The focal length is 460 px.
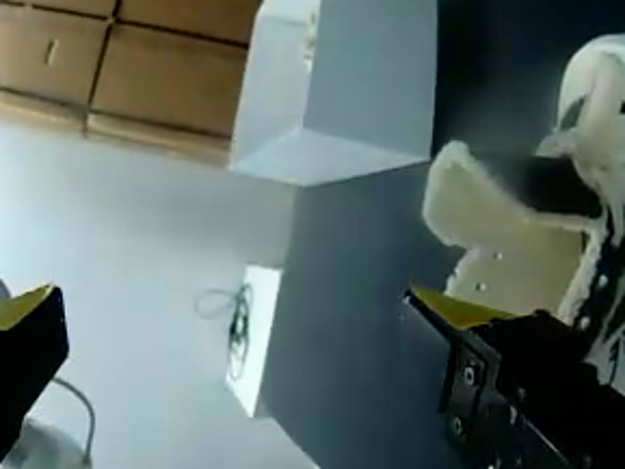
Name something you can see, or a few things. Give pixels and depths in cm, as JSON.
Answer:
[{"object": "shoe", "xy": [589, 206], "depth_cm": 16.7}]

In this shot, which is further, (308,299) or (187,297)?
(187,297)

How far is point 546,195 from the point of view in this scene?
0.163 m

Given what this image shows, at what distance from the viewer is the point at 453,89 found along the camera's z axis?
421 millimetres

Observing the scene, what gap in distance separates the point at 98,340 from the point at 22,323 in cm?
158.8

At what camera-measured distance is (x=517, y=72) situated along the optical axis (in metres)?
0.334

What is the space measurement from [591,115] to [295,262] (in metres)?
0.628

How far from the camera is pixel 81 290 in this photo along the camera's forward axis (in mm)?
1446

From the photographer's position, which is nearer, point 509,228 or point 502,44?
point 509,228

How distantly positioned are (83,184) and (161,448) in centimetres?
104.1

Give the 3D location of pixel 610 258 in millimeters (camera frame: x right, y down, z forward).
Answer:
(127, 17, 164)

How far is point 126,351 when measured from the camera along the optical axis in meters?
1.505

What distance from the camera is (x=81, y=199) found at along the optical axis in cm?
144.1

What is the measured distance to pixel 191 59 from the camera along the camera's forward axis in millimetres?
1433

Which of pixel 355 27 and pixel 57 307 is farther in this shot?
pixel 355 27

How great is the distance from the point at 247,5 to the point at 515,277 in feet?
5.130

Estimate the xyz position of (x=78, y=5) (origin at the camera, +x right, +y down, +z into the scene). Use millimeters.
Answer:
(-819, -792, 1307)

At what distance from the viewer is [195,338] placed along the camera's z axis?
5.229 feet
